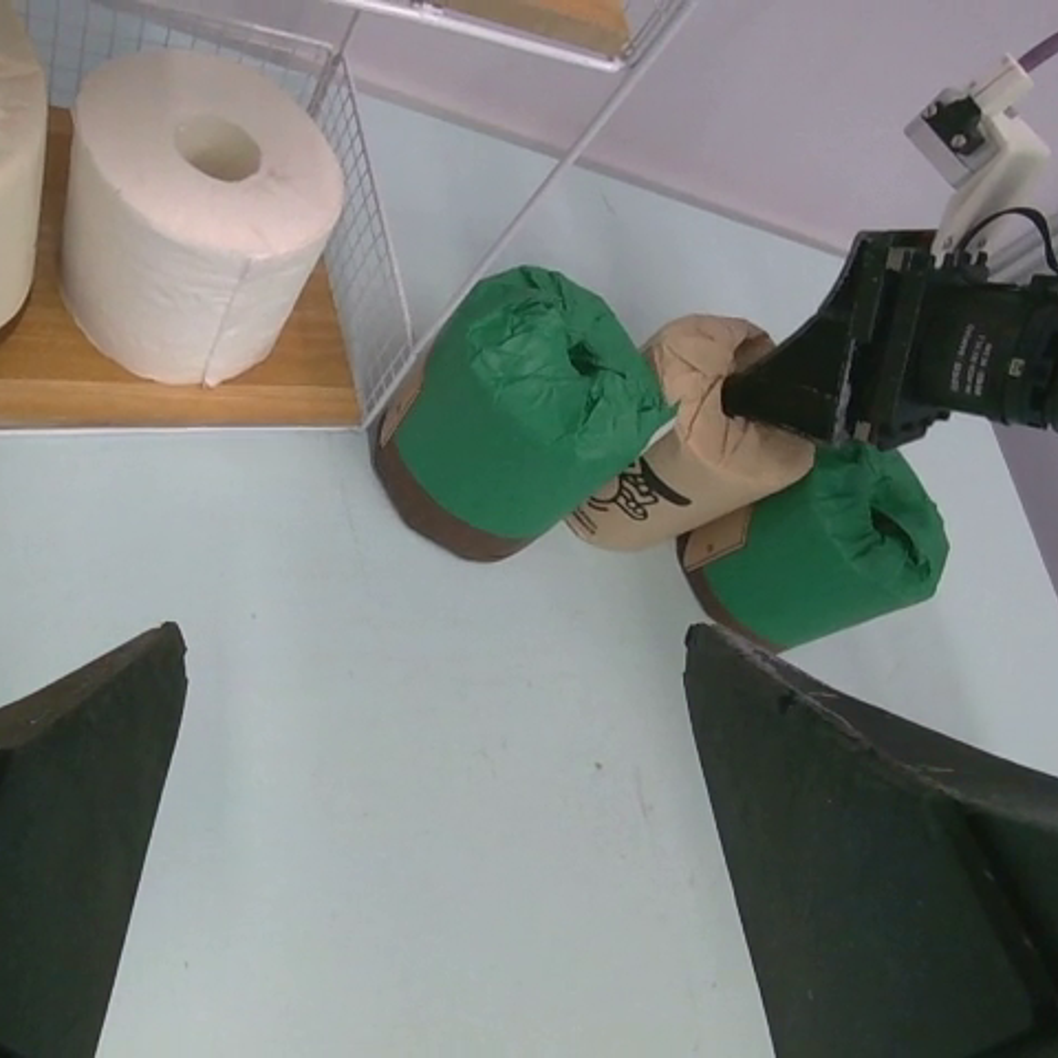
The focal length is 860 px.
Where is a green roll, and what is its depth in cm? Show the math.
Pixel: (843, 549)
Edge pixels: (694, 589), (933, 504)
Size in pixels = √((933 − 694)² + (589 − 504)²) = 254 px
Real size ≈ 14.3 cm
Depth = focal length × real size ÷ size in pixels = 860 × 14.3 ÷ 254 = 48.4 cm
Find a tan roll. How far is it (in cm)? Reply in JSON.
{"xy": [715, 463], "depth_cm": 44.3}
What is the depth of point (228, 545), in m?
0.418
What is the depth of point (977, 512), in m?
0.741
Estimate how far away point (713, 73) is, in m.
0.633
